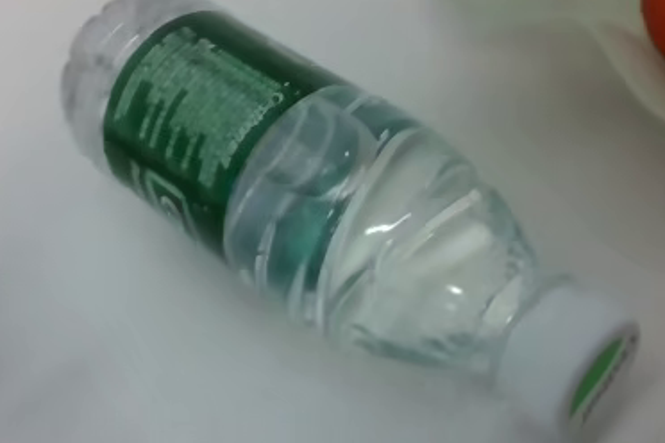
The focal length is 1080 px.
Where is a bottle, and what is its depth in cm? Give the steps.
Location: (340, 206)
Edges: (286, 305), (410, 119)
Size in the image = √((410 − 286)² + (305 − 119)²) = 224 px
Real size ≈ 5.5 cm
Distance from the camera = focal length × real size / size in the image = 1080 × 5.5 / 224 = 26.5 cm
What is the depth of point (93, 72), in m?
0.30
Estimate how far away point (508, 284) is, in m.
0.24
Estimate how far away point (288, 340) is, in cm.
30.4
